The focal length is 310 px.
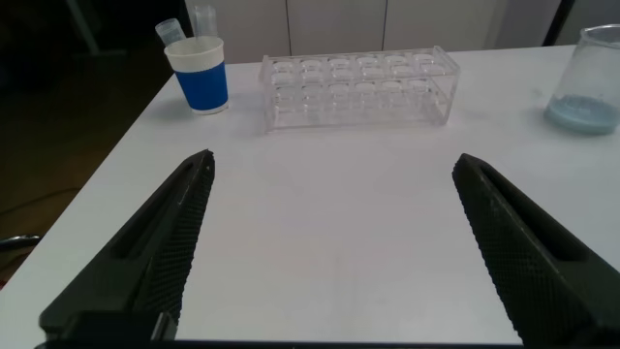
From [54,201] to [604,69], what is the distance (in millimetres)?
1924

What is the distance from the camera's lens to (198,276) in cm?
25.9

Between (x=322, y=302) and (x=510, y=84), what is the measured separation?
44.9 centimetres

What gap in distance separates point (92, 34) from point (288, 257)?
148.27 inches

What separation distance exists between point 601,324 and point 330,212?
244mm

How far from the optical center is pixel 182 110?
0.476 metres

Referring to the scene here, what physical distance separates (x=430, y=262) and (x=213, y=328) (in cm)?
17.6

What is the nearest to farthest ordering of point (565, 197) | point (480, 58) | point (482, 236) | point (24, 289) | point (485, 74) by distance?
point (482, 236), point (24, 289), point (565, 197), point (485, 74), point (480, 58)

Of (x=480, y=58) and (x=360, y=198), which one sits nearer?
(x=360, y=198)

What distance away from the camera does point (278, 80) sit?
382 mm

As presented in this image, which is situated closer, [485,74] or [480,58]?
[485,74]

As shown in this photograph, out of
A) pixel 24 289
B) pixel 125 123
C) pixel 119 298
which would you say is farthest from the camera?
pixel 125 123

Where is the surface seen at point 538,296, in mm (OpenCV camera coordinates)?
(56, 29, 75)

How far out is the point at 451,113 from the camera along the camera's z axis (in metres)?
0.423

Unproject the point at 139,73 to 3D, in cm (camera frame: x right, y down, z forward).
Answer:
(-138.6, -83.8, 260.2)

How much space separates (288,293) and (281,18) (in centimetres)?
126.9

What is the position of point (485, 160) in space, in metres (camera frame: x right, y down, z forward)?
(0.201, -0.014, 0.346)

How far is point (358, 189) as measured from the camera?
32.3 centimetres

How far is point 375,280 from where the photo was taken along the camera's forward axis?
24.7 cm

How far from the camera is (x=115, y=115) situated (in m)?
2.085

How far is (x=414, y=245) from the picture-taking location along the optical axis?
0.881 feet

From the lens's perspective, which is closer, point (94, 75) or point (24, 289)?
point (24, 289)

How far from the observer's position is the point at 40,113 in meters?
2.171
